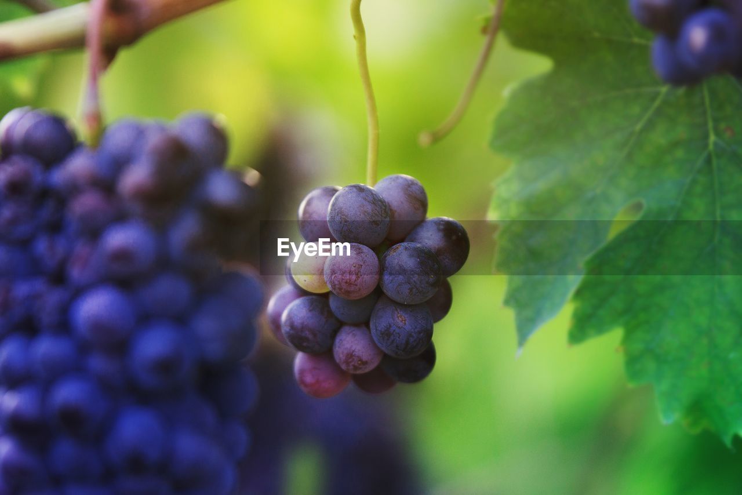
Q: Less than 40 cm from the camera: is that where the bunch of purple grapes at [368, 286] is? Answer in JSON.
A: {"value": true}
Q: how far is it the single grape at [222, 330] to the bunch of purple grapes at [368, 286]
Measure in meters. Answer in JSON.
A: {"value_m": 0.049}
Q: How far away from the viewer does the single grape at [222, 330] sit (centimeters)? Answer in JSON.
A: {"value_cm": 27.6}
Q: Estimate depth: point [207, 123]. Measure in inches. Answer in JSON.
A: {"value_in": 10.7}
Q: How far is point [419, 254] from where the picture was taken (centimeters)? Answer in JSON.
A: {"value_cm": 24.1}
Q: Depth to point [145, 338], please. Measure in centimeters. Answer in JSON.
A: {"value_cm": 26.9}
